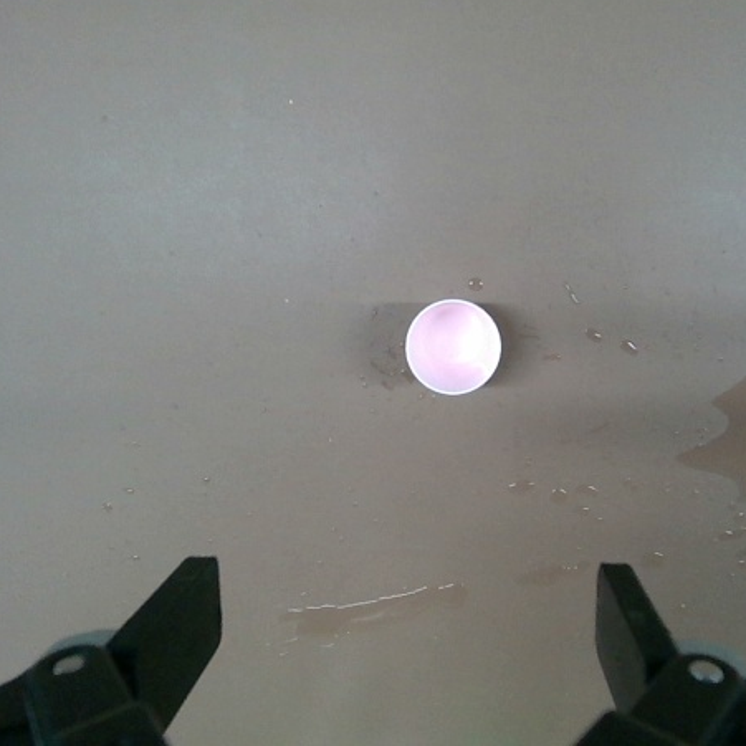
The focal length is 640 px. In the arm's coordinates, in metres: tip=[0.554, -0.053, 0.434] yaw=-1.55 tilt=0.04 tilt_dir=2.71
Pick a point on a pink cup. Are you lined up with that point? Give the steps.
Pink cup: at (454, 339)
Going straight down, the gripper lands at: (446, 371)
Gap right in the picture: about 0.007 m
Gap up in the picture: about 0.026 m
Picture right, in the arm's axes = (cos(yaw), sin(yaw)) = (cos(-1.55), sin(-1.55)) = (0.021, -1.000)
Picture up, in the arm's axes = (-sin(yaw), cos(yaw)) = (1.000, 0.021)
Move = gap right * picture right + gap up * picture up = 0.007 * (0.021, -1.000) + 0.026 * (1.000, 0.021) = (0.026, -0.006) m
New position = tip + move = (0.554, -0.053) + (0.026, -0.006) = (0.580, -0.059) m
Length of the move = sqrt(0.026^2 + (-0.006)^2) = 0.027 m
Lined up (within 0.02 m)? 0.027 >= 0.02, so no
